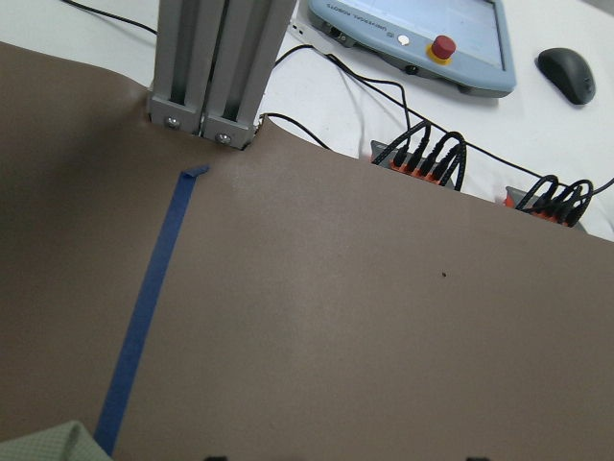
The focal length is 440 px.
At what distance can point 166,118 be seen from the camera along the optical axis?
10.99 inches

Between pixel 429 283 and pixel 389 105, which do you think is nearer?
pixel 429 283

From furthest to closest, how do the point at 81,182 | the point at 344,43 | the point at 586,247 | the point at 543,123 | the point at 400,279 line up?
the point at 543,123
the point at 344,43
the point at 586,247
the point at 400,279
the point at 81,182

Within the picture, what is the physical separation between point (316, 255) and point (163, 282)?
9.5cm

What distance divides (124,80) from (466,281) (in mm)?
274

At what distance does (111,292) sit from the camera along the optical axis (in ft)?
0.760

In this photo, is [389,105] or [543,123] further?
[543,123]

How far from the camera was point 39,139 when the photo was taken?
25.7cm

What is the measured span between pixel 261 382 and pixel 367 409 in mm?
63

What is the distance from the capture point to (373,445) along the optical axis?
0.796ft

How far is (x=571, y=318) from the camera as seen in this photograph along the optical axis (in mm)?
337

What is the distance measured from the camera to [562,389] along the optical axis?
11.97 inches

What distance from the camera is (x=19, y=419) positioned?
0.637 feet

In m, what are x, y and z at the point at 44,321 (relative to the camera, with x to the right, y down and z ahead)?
(-0.128, 0.045, 0.215)

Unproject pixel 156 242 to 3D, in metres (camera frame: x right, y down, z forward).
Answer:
(-0.086, 0.008, 0.253)

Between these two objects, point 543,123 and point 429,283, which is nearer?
point 429,283

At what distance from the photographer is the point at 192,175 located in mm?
278

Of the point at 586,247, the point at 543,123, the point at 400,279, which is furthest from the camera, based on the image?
the point at 543,123

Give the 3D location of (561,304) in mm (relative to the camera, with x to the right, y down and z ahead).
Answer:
(195, 58, 340)

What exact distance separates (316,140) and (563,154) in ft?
1.246

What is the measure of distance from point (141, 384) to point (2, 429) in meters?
0.058

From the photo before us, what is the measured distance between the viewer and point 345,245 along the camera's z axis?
0.297 metres

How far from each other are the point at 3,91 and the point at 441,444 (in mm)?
331
